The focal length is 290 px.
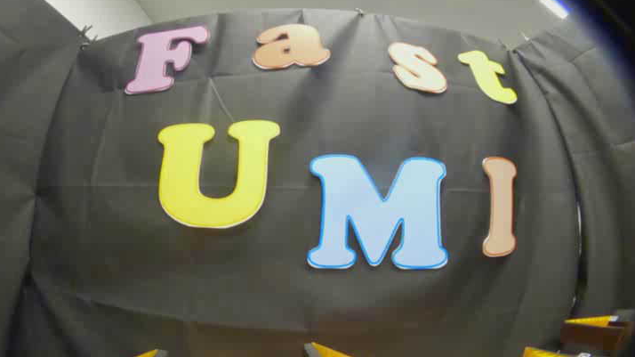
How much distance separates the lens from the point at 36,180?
680 millimetres

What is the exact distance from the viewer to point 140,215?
0.68 m

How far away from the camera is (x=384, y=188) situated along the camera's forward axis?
74.9 cm

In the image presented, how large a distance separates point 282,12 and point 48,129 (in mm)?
1089

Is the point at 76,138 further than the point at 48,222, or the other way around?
the point at 76,138

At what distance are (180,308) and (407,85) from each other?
39.71 inches

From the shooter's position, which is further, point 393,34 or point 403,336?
point 393,34

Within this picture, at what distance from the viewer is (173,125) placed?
792mm

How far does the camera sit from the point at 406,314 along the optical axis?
657 mm

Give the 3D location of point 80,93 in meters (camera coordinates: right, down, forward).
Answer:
(-0.896, -0.447, 0.809)

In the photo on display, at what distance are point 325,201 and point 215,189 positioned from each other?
0.30 metres

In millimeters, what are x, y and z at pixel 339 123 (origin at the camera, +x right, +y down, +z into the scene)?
(68, -179, 809)

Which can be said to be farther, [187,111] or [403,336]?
[187,111]

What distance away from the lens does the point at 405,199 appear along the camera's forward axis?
73.4 centimetres

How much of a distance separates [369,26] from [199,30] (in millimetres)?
659

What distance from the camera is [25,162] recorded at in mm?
627

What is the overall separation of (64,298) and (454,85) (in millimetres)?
1551

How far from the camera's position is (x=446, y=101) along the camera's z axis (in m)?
0.86

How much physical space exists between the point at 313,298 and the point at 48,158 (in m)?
1.08

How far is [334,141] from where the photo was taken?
2.595ft

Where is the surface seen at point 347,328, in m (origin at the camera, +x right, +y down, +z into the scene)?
(0.101, 0.421, 0.634)
